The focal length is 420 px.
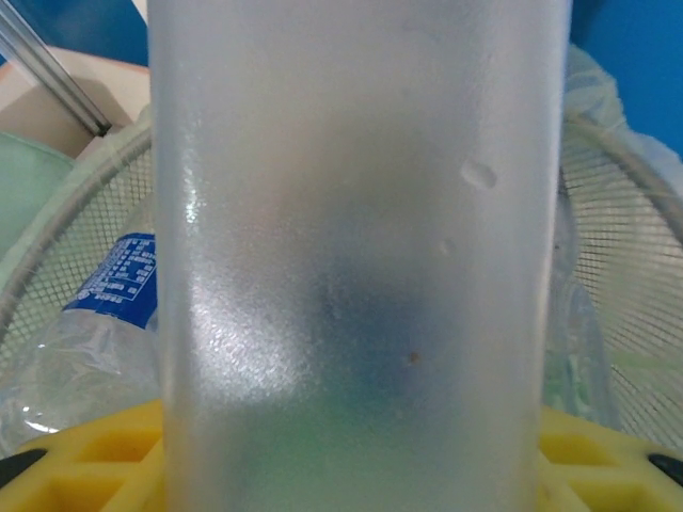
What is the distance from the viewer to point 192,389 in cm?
6.0

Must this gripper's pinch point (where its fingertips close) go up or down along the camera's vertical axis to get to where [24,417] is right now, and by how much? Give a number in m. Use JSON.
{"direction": "down", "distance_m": 0.025}

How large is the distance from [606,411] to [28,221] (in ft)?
1.853

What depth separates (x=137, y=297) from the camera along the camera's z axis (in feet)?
0.513

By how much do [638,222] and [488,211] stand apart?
0.121 meters

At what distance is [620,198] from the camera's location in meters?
0.153

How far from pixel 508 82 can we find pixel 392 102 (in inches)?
0.74

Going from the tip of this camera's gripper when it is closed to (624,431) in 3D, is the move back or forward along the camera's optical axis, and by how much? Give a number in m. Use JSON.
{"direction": "forward", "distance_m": 0.061}

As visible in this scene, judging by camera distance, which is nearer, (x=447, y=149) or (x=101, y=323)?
(x=447, y=149)

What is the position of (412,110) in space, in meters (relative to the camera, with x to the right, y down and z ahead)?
(0.011, -0.021, 0.061)

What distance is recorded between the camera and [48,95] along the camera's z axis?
63.1 centimetres

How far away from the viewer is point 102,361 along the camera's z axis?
0.145 m

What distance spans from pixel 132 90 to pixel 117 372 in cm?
54.6

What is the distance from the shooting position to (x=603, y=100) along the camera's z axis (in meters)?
0.154

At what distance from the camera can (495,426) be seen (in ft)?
0.206

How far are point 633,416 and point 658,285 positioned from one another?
48 millimetres

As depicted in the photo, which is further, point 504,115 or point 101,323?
point 101,323

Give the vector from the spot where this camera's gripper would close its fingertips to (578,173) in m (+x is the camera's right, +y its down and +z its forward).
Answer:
(0.092, -0.066, 0.068)

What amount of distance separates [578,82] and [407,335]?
0.499 feet

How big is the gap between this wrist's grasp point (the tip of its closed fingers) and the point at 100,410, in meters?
0.097

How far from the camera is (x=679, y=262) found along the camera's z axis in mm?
138

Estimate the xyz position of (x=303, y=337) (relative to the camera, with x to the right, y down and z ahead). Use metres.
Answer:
(-0.005, 0.012, 0.059)

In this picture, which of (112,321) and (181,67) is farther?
(112,321)

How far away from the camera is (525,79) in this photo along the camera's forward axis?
0.064m

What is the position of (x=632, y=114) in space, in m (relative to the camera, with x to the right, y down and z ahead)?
(0.193, -0.093, 0.273)
